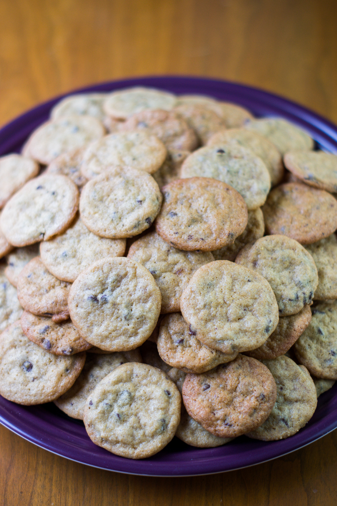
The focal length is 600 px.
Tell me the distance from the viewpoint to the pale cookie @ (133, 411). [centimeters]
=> The pale cookie @ (133, 411) sits about 37.7 cm away.
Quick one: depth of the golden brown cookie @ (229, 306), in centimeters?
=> Roughly 37.7 cm from the viewpoint.
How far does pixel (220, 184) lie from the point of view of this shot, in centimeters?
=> 41.5 cm from the camera.
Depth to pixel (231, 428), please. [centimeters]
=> Its depth is about 36.8 cm.
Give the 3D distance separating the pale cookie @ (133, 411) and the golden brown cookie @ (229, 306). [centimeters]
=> My estimate is 8.9 cm.
